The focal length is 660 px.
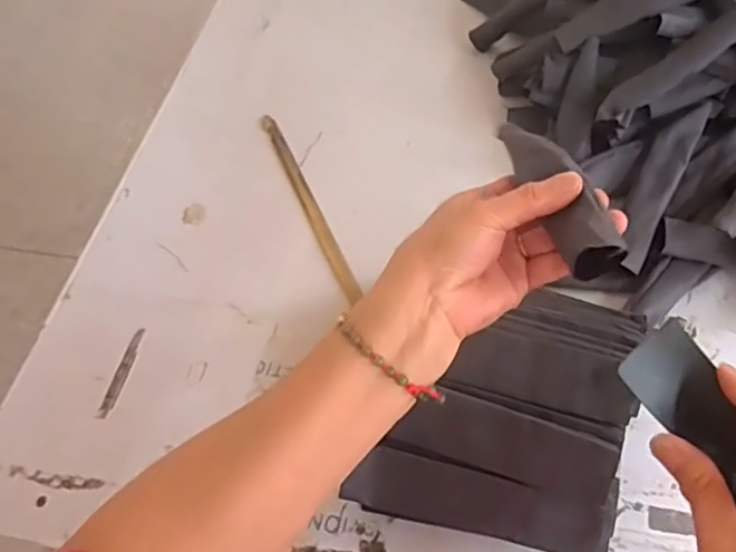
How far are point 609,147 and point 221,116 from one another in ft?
1.358

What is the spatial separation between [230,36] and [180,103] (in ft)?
0.378

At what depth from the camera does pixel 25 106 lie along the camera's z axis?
6.604 ft

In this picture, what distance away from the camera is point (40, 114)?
6.580 feet

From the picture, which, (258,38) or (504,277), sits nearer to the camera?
(504,277)

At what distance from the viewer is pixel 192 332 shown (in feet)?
2.064

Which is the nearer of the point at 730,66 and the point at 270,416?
the point at 270,416

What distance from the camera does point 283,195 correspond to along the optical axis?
675 mm

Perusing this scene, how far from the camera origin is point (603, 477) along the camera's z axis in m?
0.431

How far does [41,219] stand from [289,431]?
1.782 metres

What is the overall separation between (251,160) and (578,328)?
15.31 inches

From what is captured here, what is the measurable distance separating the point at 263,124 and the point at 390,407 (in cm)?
45.4

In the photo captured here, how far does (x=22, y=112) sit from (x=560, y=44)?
1825mm

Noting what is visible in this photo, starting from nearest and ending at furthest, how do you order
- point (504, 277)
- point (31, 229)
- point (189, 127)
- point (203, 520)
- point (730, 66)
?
point (203, 520), point (504, 277), point (730, 66), point (189, 127), point (31, 229)

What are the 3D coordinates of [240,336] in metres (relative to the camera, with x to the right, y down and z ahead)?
(-0.109, 0.052, 0.622)

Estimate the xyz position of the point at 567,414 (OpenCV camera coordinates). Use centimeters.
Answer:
(13.8, 9.5, 44.2)

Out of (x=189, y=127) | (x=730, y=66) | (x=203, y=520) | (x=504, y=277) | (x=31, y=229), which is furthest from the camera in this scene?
(x=31, y=229)

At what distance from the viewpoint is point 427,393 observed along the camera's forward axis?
366 mm

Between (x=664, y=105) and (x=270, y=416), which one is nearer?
(x=270, y=416)

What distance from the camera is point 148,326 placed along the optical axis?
0.639 m

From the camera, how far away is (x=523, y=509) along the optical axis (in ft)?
1.512

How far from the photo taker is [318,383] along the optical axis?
1.161ft

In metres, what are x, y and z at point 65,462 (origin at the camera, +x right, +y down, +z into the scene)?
(-0.241, 0.150, 0.601)
